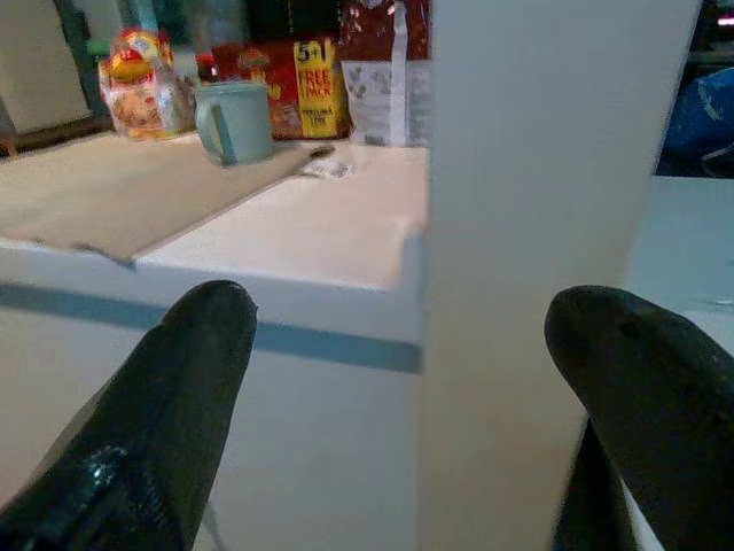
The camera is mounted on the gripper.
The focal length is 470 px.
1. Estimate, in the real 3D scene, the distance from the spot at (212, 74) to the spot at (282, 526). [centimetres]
about 59.1 cm
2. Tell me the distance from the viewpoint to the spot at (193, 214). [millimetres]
about 369 mm
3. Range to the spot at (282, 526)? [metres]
about 0.409 m
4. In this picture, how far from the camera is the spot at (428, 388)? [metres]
about 0.278 m
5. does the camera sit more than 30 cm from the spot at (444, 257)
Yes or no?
no
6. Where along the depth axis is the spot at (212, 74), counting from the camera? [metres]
about 0.670 m
